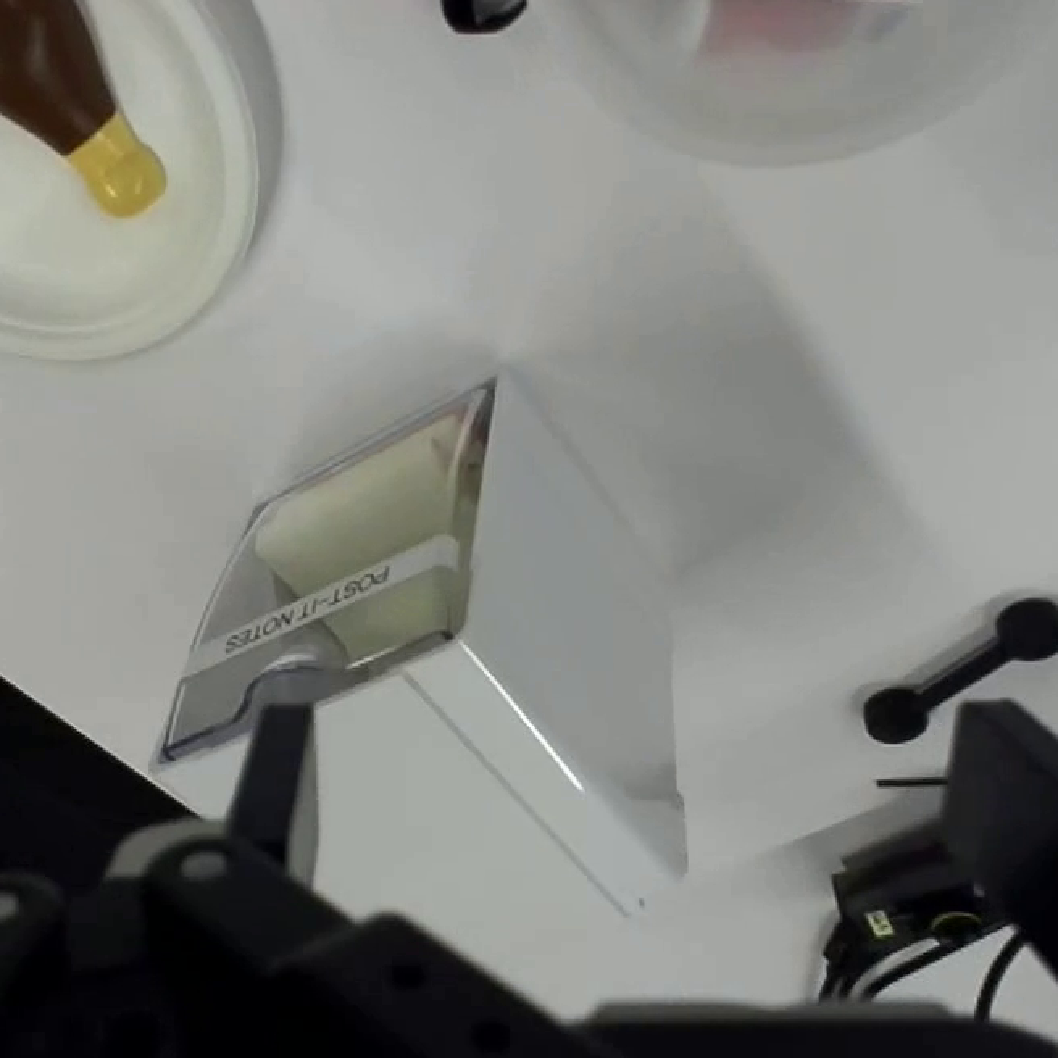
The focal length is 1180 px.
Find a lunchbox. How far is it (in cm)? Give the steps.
Pixel: (779, 99)
Opposite edges: (591, 83), (989, 83)
Apparent size = 989 - 591 = 398 px
Physical size ~ 9.5 cm
Distance from the camera = focal length * physical size / apparent size = 1180 * 9.5 / 398 = 28.2 cm
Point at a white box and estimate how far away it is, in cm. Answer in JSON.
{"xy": [486, 710], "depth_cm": 31.7}
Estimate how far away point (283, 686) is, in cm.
33.7
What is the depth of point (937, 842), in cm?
52.4
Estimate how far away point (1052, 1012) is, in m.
0.60
